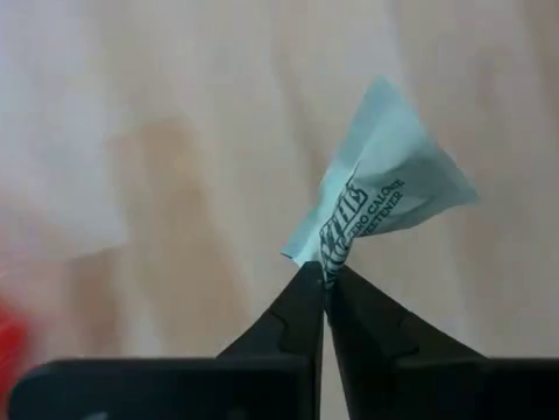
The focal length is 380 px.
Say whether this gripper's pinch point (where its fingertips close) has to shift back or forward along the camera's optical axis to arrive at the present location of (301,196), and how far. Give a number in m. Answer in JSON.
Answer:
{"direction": "forward", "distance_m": 0.044}

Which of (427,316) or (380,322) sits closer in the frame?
(380,322)

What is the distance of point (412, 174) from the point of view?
9.3 centimetres

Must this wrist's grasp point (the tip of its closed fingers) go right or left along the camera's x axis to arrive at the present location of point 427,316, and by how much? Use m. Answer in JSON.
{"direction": "right", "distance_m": 0.045}

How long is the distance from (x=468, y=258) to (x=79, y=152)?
0.17 meters

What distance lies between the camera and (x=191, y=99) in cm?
15.8

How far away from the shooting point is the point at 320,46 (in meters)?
0.14

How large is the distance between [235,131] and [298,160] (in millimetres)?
29

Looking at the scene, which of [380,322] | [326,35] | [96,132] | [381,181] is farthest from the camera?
[96,132]

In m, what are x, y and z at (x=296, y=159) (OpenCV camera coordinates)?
(0.007, -0.020, 0.151)

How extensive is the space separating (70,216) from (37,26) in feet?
0.28

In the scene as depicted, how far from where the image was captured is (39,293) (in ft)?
0.60

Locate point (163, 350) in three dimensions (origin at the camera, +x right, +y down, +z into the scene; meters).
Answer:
(-0.053, 0.064, 0.174)

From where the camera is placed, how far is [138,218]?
0.554 feet

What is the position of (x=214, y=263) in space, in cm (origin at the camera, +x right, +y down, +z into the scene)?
(-2.8, 2.3, 16.4)

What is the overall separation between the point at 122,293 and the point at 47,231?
0.154ft

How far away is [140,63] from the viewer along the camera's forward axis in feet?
0.53

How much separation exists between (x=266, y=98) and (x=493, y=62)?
3.34 inches

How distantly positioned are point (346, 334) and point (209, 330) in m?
0.10

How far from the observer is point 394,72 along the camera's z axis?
140 millimetres

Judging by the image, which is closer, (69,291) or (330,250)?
(330,250)

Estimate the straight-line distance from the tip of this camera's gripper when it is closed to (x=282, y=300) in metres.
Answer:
0.03

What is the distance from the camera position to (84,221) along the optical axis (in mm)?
175

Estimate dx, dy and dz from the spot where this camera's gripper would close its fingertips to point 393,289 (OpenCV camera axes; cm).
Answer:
(3.2, 1.2, 4.0)

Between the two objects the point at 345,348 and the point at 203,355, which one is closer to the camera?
the point at 345,348

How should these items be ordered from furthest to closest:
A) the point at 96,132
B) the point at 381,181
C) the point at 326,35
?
1. the point at 96,132
2. the point at 326,35
3. the point at 381,181

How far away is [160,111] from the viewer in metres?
0.16
